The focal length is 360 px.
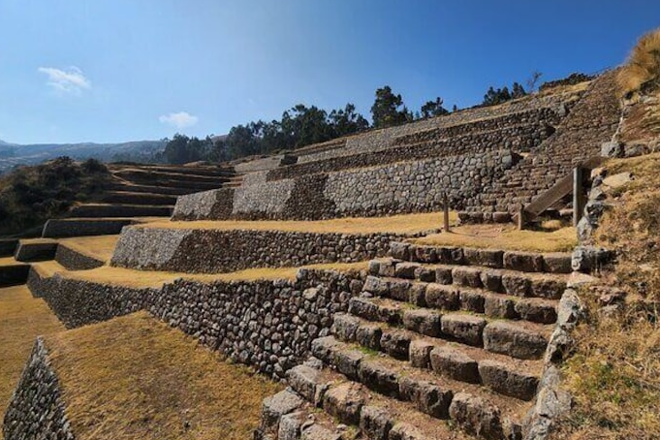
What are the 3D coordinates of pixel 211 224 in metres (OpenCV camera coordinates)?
(-5.74, 0.20, 17.53)

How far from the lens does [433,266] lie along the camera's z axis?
5.13m

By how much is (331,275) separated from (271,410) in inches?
127

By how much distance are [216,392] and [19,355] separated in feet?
30.9

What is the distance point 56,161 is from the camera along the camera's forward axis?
157ft

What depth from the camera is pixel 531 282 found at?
13.1 feet

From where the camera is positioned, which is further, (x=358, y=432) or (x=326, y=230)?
(x=326, y=230)

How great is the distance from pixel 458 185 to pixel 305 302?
6.77m

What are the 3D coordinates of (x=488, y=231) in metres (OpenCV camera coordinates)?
(2.93, 0.20, 6.72)

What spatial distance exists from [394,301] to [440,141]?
1105cm

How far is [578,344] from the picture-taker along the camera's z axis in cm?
287

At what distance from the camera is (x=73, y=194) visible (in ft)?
136

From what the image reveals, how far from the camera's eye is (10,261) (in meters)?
27.7

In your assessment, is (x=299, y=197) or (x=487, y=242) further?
(x=299, y=197)

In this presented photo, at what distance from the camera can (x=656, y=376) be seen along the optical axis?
2.46m

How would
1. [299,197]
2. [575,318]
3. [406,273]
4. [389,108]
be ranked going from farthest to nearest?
1. [389,108]
2. [299,197]
3. [406,273]
4. [575,318]

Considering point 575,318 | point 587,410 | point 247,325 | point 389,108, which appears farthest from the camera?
point 389,108

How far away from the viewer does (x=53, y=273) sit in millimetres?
19275

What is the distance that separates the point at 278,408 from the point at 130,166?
6133 centimetres

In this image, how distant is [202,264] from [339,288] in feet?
30.6

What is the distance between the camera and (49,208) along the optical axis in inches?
1497

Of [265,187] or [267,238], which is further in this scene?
[265,187]

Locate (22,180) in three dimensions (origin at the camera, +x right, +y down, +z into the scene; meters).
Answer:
(-35.52, -4.55, 41.60)
